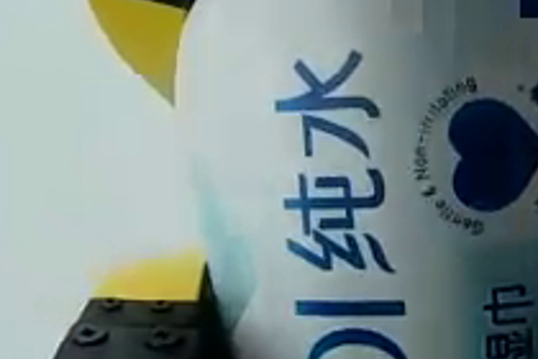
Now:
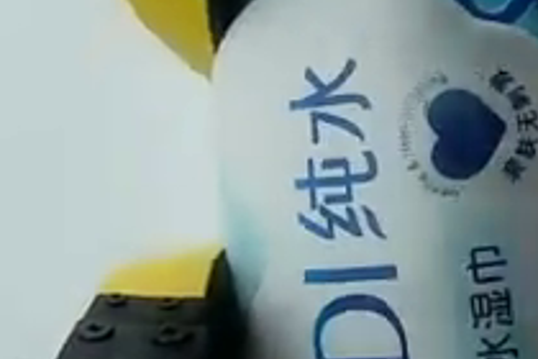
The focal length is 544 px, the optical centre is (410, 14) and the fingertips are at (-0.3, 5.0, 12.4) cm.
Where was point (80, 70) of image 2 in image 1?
[71, 81]
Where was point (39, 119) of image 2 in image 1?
[30, 126]
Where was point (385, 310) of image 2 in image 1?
[389, 346]
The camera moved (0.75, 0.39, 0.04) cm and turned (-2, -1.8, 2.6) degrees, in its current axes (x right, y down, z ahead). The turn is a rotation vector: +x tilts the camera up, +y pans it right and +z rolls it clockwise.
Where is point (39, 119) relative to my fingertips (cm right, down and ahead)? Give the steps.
Match in image 1: (30, 126)
Lens distortion: noticeable, but triangulation still works here
Without the rotation = (30, 126) rotated by (2, 1.8, -2.6) degrees = (62, 120)
Shift in x = 62 - 39 = 23 px
Pixels from centre = 62 - 410 = -348 px
Depth = (focal length · move right - pixels from centre · move ahead) / shift = (544 · 0.75 - (-348) · 0.04) / 23 = (408 - (-13.92)) / 23 = 421.92 / 23 = 18.3 cm
Right of the camera ≈ -15.3 cm
Down from the camera ≈ 4.3 cm
Offset = (right, down, depth) - fingertips = (-15.3, 4.3, 18.3) - (-0.3, 5.0, 12.4) = (-15.0, -0.7, 5.9) cm
Would closing now pinch that exact spot? no
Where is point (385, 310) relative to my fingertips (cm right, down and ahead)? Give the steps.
Match in image 1: (389, 346)
Lens distortion: too large to triangulate
Estimated depth ≈ 8.6 cm
Right of the camera ≈ -0.5 cm
Down from the camera ≈ 5.2 cm
Offset = (right, down, depth) - fingertips = (-0.5, 5.2, 8.6) - (-0.3, 5.0, 12.4) = (-0.2, 0.2, -3.8) cm
Would closing now pinch that exact spot? maybe
